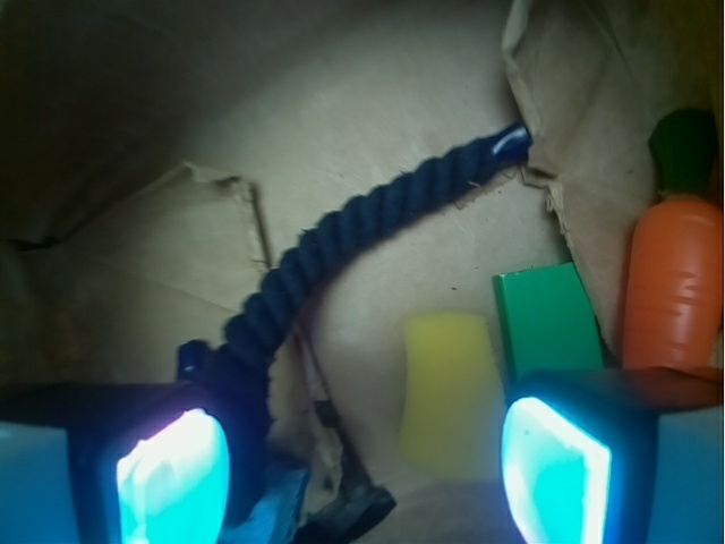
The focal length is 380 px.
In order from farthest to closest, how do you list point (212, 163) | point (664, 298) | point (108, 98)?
point (212, 163)
point (108, 98)
point (664, 298)

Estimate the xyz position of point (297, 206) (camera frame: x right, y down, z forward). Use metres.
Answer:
(-0.019, -0.028, 0.149)

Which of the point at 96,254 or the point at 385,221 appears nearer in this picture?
the point at 385,221

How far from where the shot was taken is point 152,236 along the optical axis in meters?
0.155

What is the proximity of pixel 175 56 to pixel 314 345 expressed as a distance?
11.9 centimetres

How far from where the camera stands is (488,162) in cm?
12.6

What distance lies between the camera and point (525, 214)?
5.38 inches

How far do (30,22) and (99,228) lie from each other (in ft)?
0.281

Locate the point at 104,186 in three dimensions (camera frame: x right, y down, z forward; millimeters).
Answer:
(-102, -39, 153)

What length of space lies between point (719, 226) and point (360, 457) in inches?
5.60

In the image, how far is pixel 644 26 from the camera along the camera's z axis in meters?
0.113

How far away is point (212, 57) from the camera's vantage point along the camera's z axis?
134 millimetres

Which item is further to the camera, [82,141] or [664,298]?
[82,141]

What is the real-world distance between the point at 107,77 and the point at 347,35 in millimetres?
88

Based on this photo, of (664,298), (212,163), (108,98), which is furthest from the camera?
(212,163)

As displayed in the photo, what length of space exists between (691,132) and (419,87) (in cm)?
9.3

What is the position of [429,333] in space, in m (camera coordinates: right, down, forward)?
(0.027, 0.018, 0.120)

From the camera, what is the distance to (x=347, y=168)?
14.7 cm

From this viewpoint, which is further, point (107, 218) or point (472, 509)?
point (107, 218)

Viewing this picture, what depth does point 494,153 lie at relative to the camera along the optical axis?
0.125 m

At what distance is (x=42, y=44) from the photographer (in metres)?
0.099

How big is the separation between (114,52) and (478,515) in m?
0.206

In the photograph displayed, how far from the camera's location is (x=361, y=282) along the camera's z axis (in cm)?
14.7
